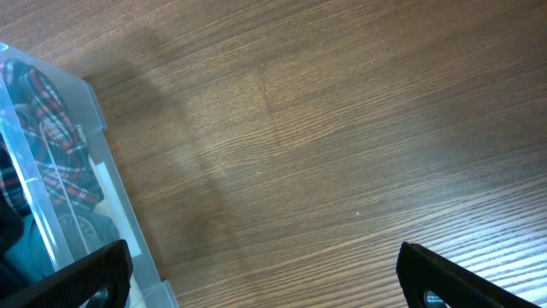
Depth estimate for pixel (483, 26), please.
1) 0.167 metres 2) 0.292 metres
-> 2)
Depth estimate for pixel (311, 275), please.
1) 0.183 metres 2) 0.317 metres
-> 2)
Depth estimate for pixel (378, 201), please.
1) 0.633 metres 2) 0.307 metres
-> 2)
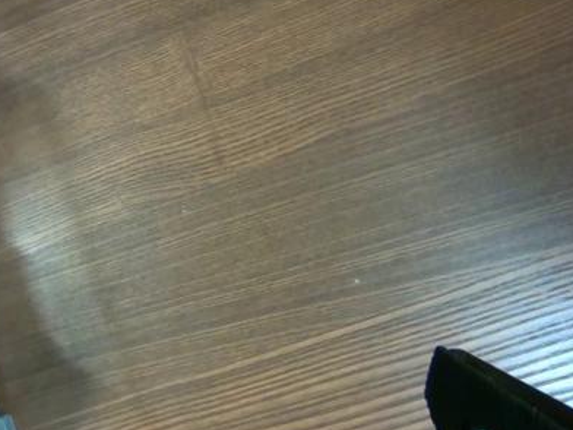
Depth estimate for pixel (475, 269), please.
1) 0.324 metres 2) 0.507 metres
-> 1)
Depth estimate for pixel (255, 202), please.
1) 0.549 metres 2) 0.315 metres 3) 0.180 metres
-> 2)
Depth estimate for pixel (467, 392), please.
1) 0.191 metres 2) 0.020 metres 3) 0.090 metres 4) 0.042 metres
-> 3)
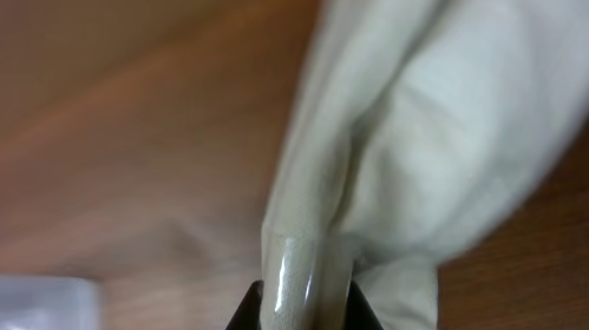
Depth estimate for pixel (250, 91), please.
1) 0.119 metres 2) 0.166 metres 3) 0.234 metres 4) 0.328 metres
-> 4)
Depth estimate for pixel (249, 21), please.
1) 0.573 metres 2) 0.344 metres
-> 2)
Depth estimate for pixel (498, 31), please.
1) 0.109 metres 2) 0.183 metres
-> 2)
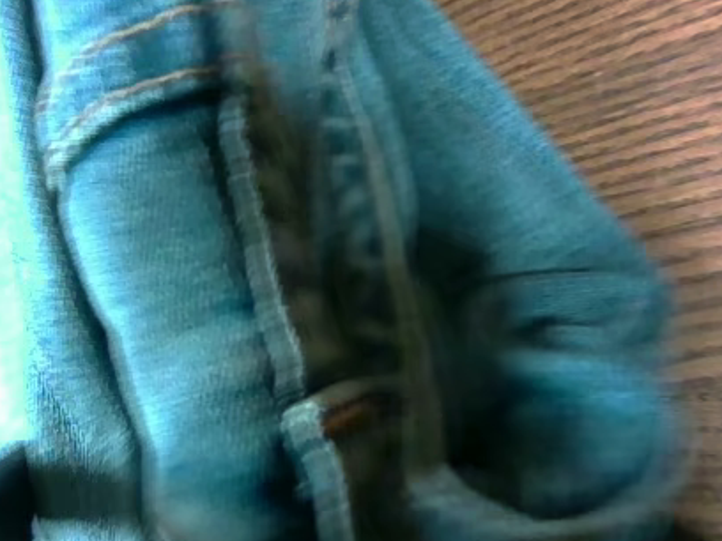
Depth estimate for pixel (657, 329), please.
1) 0.204 metres 2) 0.094 metres
-> 2)
Depth estimate for pixel (20, 502), please.
1) 0.030 metres 2) 0.077 metres 3) 0.048 metres
-> 2)
Depth estimate for pixel (706, 296), please.
1) 0.289 metres 2) 0.052 metres 3) 0.092 metres 4) 0.163 metres
-> 3)
